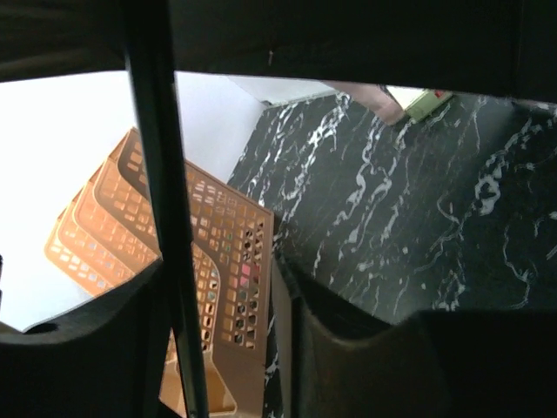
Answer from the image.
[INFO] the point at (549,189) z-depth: 0.356 metres
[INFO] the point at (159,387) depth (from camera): 0.100 metres
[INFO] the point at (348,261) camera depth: 0.485 metres
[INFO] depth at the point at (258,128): 0.868 metres
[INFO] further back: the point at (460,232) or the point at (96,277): The point at (96,277)
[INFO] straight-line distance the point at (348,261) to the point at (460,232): 0.138 metres
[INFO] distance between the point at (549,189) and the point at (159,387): 0.379 metres
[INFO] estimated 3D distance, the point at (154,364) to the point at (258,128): 0.805 metres
